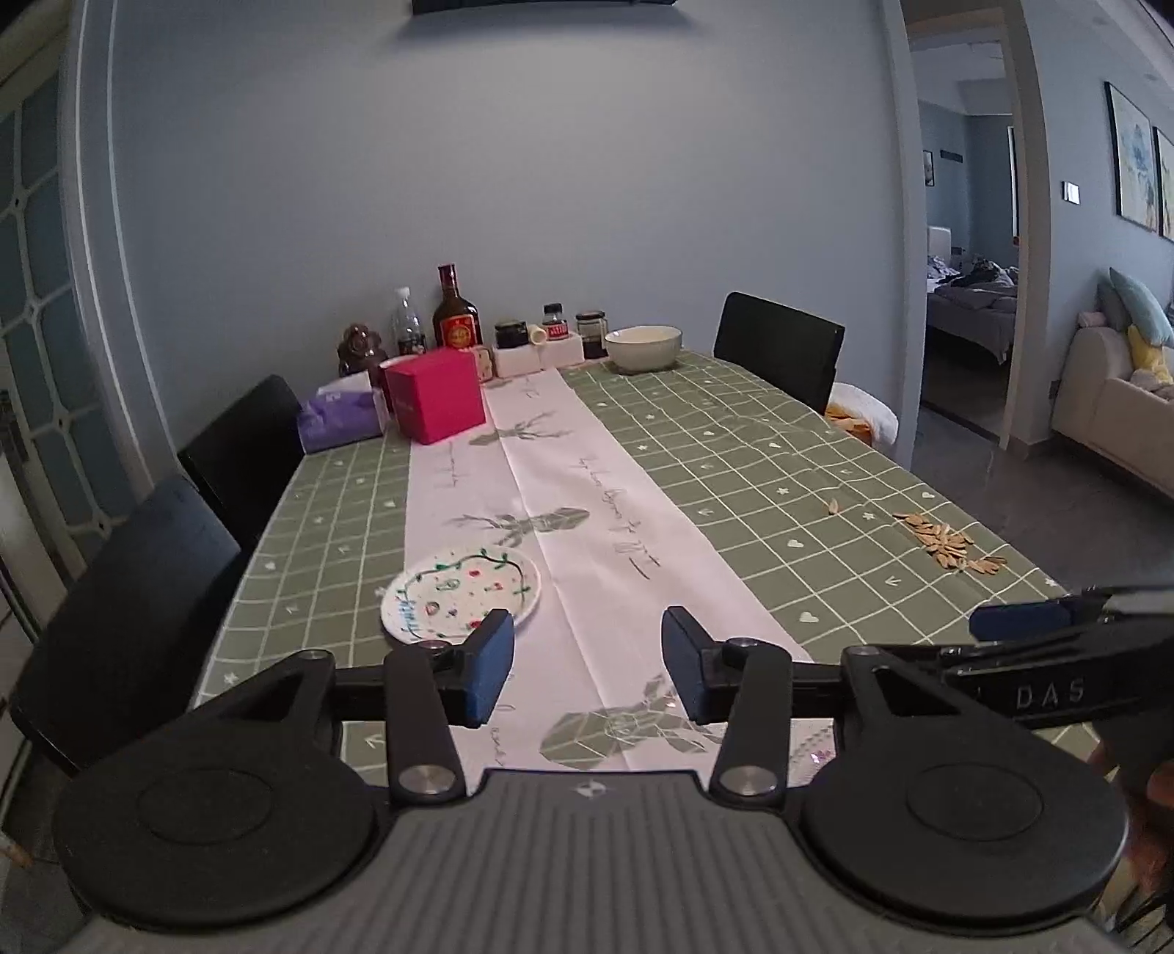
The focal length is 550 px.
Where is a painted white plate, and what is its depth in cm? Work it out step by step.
Location: (442, 594)
Endpoints: (381, 618), (537, 570)
Span in pixels = sqrt((537 - 381)^2 + (618 - 570)^2) = 163 px
Real span: about 14.5 cm
Depth = focal length * real span / span in pixels = 550 * 14.5 / 163 = 48.9 cm
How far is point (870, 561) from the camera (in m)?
0.45
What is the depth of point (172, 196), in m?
0.80
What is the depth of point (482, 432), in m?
0.83
